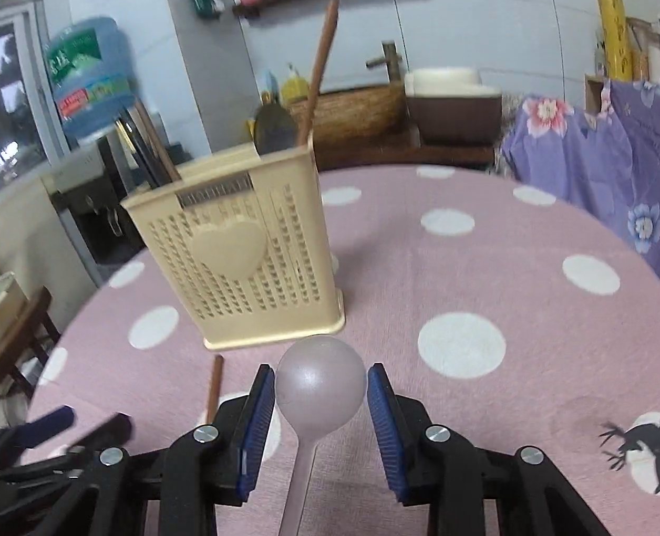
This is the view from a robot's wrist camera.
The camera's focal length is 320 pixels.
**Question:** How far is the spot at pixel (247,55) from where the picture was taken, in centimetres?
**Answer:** 105.7 centimeters

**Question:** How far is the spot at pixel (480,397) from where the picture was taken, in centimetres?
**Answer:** 19.2 centimeters

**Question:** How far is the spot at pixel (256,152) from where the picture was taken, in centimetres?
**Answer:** 24.0 centimeters

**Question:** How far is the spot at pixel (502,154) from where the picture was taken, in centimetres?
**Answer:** 65.0 centimeters

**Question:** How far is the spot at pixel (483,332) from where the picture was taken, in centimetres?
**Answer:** 23.9 centimeters

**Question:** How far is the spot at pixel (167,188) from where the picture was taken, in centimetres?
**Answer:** 19.2 centimeters

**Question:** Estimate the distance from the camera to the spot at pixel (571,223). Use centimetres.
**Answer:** 33.8 centimeters

